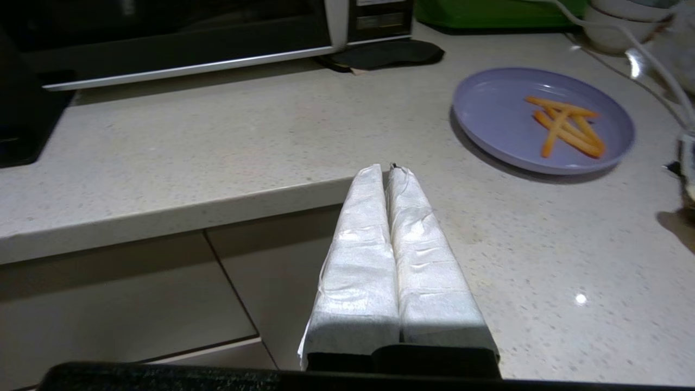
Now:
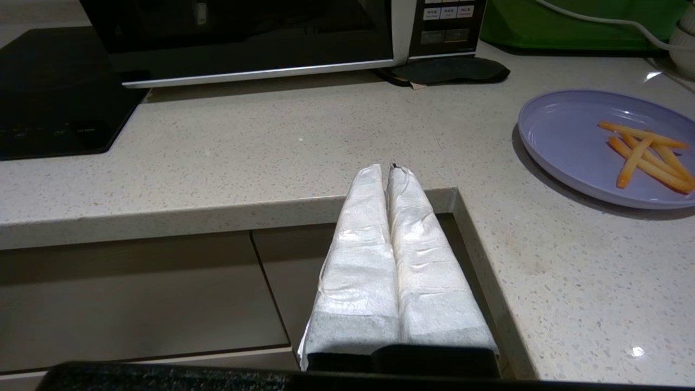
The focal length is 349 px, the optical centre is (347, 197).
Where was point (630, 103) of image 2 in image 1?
[551, 78]
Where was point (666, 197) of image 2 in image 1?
[581, 163]
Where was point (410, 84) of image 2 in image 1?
[351, 70]
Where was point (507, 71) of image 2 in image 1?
[442, 52]
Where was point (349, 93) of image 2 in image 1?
[291, 82]
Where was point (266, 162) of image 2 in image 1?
[212, 159]
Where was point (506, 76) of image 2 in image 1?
[442, 56]
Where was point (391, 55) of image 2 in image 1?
[329, 42]
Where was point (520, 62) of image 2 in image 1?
[454, 42]
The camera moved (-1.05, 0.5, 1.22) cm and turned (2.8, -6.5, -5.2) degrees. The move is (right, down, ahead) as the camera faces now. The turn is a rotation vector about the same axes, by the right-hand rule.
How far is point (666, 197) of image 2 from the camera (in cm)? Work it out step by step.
In image 1: (581, 163)
Lens distortion: too large to triangulate
Depth by eye ≈ 32.2 cm
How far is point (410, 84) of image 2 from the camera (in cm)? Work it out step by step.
In image 1: (351, 70)
Lens distortion: small
With the camera's turn undone = (351, 70) rotated by (-2.8, 6.5, 5.2) degrees = (401, 91)
Parallax in x = 401 - 410 = -9 px, too small to triangulate
Depth by eye ≈ 48.4 cm
